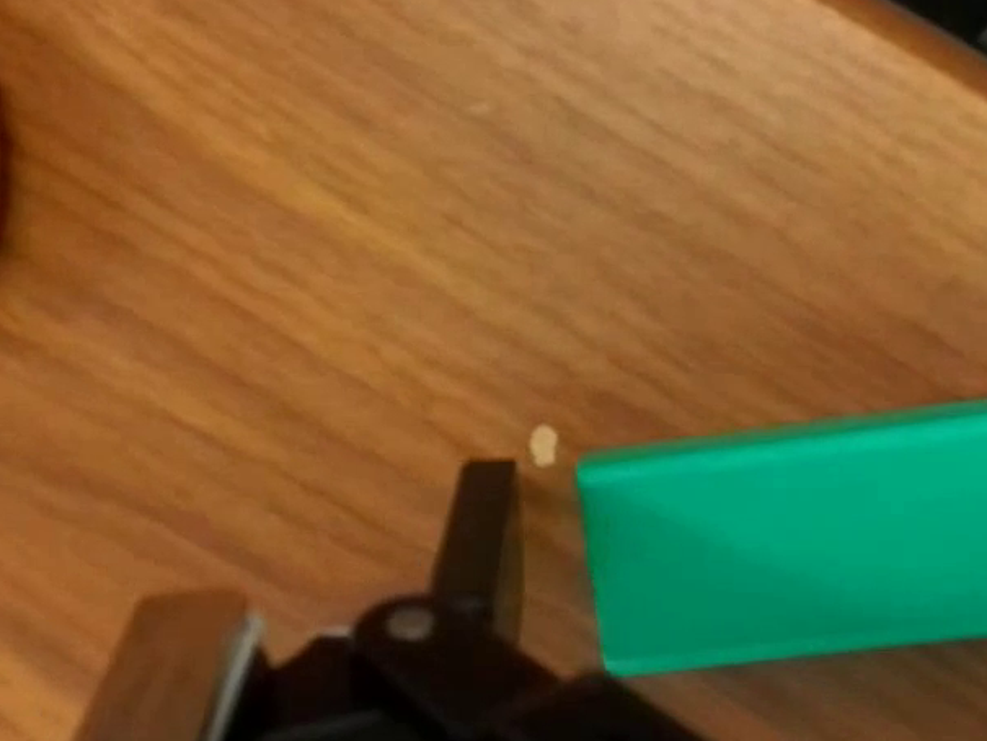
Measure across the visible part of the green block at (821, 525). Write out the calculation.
Real span ≈ 2.9 cm
Opposite edges: (809, 425), (836, 650)
Apparent span = √((836 - 809)² + (650 - 425)²) = 227 px
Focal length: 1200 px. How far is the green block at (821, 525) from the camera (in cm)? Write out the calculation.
Depth = focal length · real span / apparent span = 1200 · 2.9 / 227 = 15.3 cm
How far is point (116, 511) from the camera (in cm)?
18.0
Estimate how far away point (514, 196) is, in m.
0.17
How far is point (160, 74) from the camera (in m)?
0.17
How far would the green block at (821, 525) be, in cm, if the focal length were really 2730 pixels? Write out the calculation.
Depth = focal length · real span / apparent span = 2730 · 2.9 / 227 = 34.9 cm
